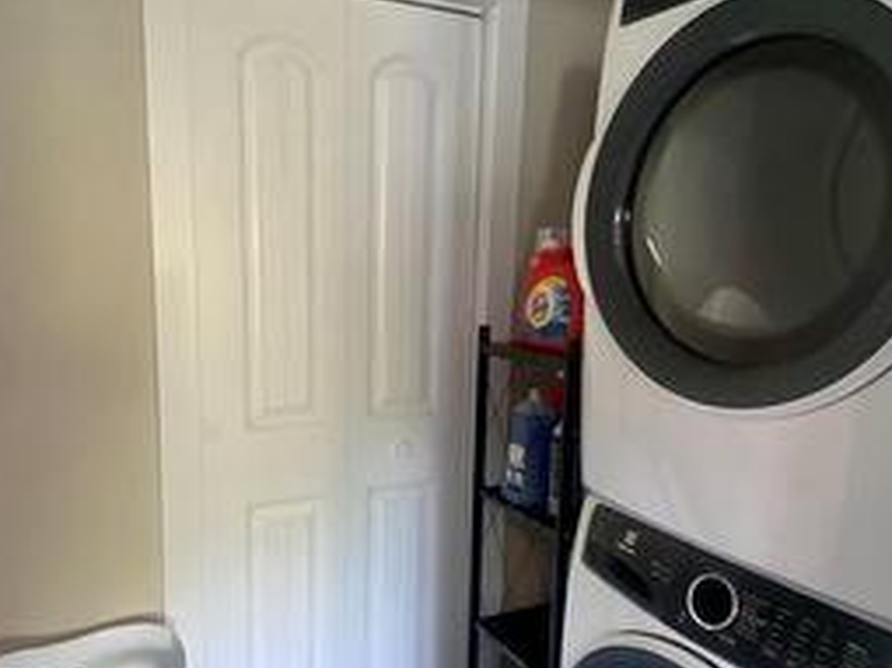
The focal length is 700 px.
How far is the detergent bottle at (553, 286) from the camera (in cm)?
147.3
